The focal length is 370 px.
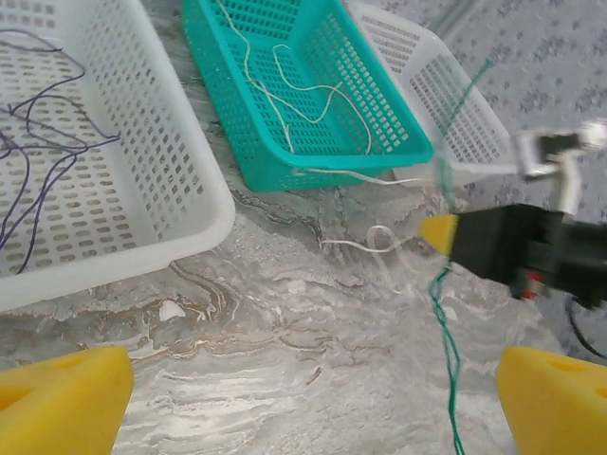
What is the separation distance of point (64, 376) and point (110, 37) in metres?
0.377

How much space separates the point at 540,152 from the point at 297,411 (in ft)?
0.961

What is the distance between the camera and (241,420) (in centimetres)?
30.4

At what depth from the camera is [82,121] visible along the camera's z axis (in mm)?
359

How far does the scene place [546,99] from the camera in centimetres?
64.7

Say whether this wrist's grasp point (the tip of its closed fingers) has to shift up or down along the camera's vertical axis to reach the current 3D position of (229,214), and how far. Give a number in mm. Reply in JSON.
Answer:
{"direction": "up", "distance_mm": 45}

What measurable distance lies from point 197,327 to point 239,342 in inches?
1.58

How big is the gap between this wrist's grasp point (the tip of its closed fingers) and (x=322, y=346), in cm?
29.9

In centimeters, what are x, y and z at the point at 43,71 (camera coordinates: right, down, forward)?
(-26.3, -15.5, 36.5)

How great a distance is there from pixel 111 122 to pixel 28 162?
8.1 cm

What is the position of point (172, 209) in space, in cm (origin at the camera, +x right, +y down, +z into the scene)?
(-11.5, -1.6, 31.4)

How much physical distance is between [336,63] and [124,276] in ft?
1.583

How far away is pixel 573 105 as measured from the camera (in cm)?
61.7

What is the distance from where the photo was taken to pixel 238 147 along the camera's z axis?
1.378 ft

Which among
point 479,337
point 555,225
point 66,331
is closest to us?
point 555,225

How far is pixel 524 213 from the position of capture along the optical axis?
0.892 feet

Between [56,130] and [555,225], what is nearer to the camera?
[555,225]

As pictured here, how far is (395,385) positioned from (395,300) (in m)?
0.104

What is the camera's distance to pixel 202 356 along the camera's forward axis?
0.314 meters

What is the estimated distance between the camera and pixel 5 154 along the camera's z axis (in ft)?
0.996

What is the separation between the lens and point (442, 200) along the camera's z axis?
64.0cm

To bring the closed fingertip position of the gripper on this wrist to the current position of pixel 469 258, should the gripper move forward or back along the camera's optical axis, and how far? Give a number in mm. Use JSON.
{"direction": "forward", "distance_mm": 199}

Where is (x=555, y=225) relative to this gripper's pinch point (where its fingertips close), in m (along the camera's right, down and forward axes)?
(0.165, -0.037, 0.156)

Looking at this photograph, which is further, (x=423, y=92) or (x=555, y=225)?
(x=423, y=92)

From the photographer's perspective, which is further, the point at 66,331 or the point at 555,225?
the point at 66,331

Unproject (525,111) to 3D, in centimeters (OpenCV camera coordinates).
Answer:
(39.9, -21.4, 67.5)

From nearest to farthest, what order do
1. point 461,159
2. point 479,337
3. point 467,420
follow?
point 467,420 → point 479,337 → point 461,159
